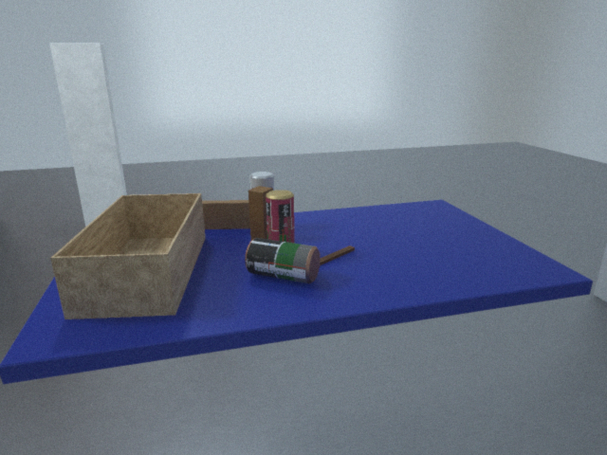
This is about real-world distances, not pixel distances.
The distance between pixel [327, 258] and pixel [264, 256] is 148 mm.
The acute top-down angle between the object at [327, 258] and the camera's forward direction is 46 degrees.
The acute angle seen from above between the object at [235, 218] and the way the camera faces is 89 degrees.
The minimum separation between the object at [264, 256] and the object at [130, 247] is 102 mm.
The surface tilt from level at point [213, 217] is 90 degrees.
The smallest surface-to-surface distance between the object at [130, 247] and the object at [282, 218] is 141 mm.
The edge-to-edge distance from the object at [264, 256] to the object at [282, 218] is 15 mm.
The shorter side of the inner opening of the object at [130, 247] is 159 mm.
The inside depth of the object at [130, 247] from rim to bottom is 99 mm.
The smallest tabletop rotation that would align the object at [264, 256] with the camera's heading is 68 degrees.
